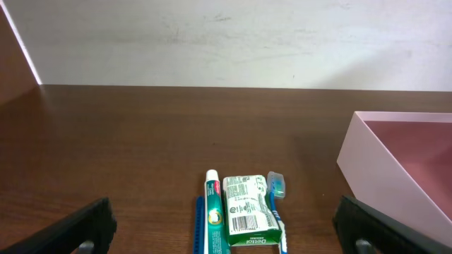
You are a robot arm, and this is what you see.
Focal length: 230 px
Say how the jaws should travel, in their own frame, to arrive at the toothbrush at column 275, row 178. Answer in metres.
The gripper should go 0.069 metres to the right, 0.133 metres down and 0.186 metres forward.
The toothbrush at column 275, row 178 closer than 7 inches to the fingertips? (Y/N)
N
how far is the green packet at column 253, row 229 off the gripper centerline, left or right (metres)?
Approximately 0.028 metres to the right.
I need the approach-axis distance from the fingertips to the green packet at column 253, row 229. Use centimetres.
9.4 centimetres or so.
